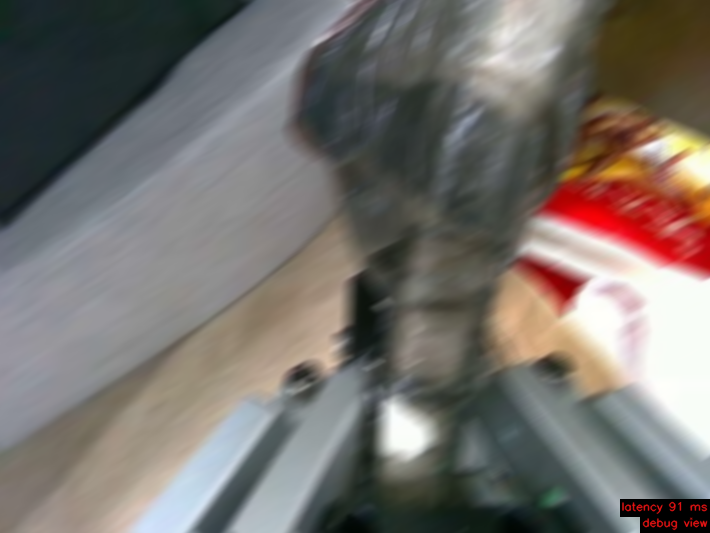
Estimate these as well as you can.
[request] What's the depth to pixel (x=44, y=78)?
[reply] The camera is 16.0 centimeters from pixel (x=44, y=78).
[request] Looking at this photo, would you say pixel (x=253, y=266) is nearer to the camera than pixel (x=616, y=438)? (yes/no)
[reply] No
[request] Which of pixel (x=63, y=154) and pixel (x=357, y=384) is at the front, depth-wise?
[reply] Pixel (x=357, y=384) is nearer the lens.
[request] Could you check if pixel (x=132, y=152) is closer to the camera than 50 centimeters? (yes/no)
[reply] Yes
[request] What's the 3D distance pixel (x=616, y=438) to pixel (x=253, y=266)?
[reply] Estimated: 27.9 centimeters.
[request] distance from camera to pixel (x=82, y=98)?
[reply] The depth is 17.3 centimeters.
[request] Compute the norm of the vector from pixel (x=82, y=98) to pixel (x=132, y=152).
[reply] Straight line: 2.9 centimeters.
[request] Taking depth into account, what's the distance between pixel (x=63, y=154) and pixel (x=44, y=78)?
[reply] Roughly 2.9 centimeters in a straight line.
